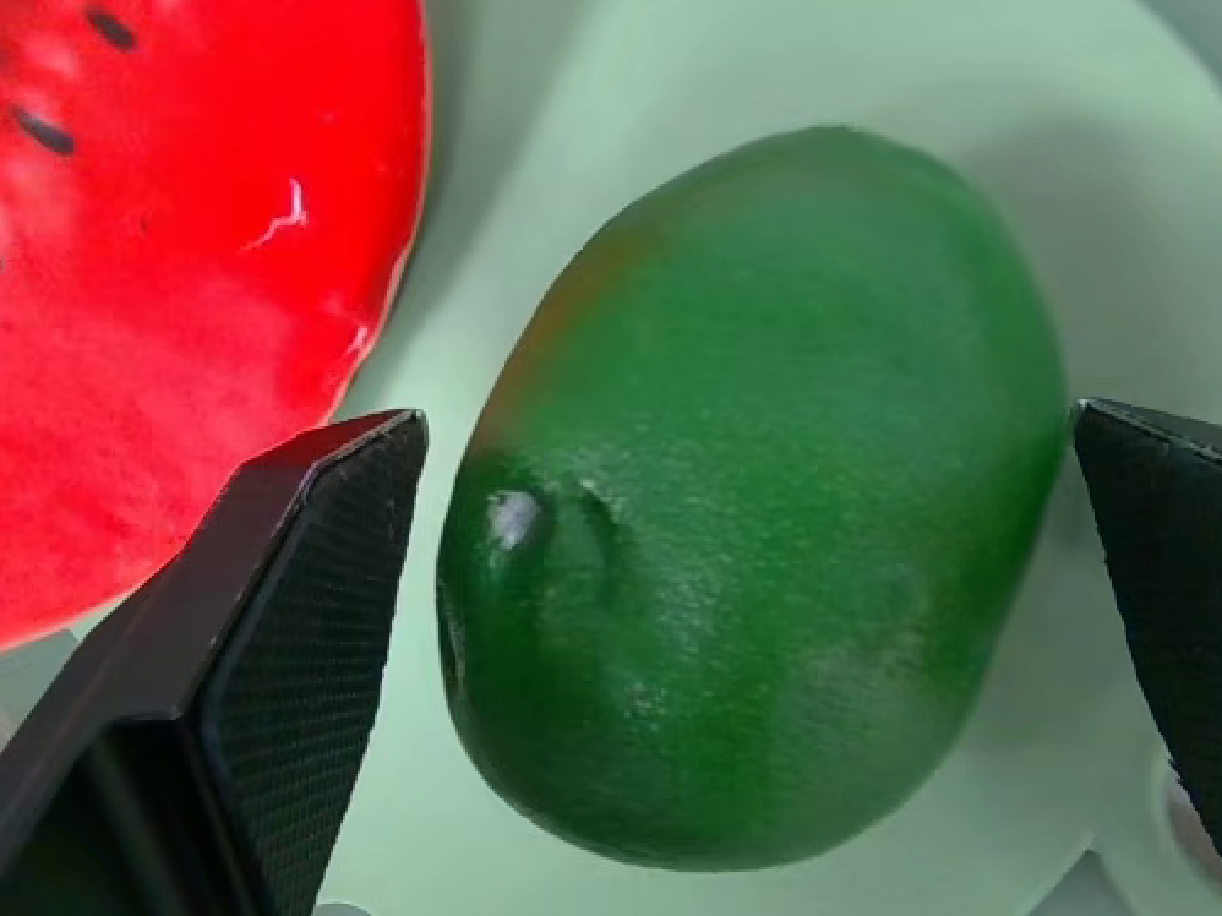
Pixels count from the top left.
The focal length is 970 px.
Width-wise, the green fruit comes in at 5.1cm.
